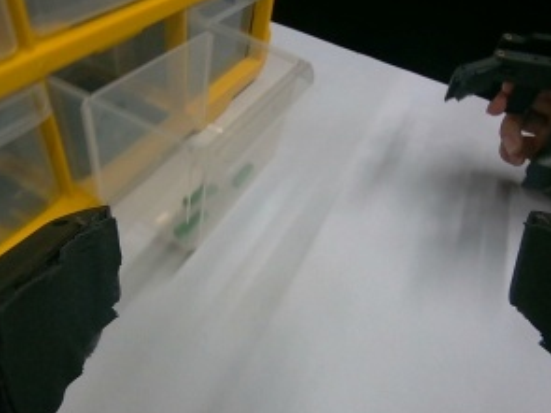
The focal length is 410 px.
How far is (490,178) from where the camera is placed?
1.265 feet

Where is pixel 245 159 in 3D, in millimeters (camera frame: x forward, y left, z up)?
(266, 19, 30)

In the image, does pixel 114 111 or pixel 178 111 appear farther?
pixel 178 111

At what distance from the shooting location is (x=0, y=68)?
173mm

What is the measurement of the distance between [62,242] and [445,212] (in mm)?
324

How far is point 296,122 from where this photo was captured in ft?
1.290

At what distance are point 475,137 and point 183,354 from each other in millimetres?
370

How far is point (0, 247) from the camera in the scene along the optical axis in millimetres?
221

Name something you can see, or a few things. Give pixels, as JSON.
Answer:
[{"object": "drawer", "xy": [198, 144]}]

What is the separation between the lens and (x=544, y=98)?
328 millimetres

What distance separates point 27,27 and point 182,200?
10.3cm

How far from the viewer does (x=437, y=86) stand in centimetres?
49.4

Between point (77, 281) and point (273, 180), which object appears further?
point (273, 180)

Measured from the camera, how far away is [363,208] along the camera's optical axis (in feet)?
1.077

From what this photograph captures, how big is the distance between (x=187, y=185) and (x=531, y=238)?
0.508 ft

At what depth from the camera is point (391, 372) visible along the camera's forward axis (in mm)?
237

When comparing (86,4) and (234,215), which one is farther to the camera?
(234,215)

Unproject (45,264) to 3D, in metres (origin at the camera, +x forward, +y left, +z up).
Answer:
(0.069, 0.039, -0.010)
